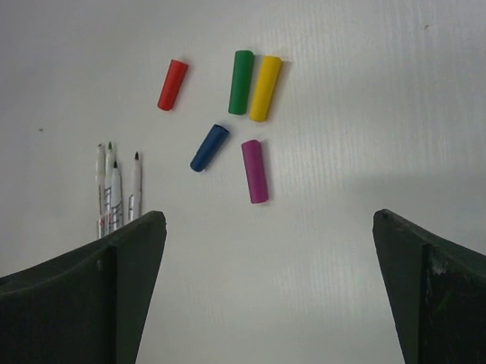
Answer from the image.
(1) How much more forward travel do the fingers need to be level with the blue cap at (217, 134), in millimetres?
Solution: 100
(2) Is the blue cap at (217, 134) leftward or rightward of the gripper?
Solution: left
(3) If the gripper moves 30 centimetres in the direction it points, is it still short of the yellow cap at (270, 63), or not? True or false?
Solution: False.
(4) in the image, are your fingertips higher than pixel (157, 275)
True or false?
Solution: True.
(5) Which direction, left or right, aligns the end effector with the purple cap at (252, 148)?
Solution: left
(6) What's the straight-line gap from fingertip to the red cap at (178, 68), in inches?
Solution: 6.6
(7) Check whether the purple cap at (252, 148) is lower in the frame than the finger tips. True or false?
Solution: False.
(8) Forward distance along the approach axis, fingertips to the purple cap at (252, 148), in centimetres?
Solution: 8.1
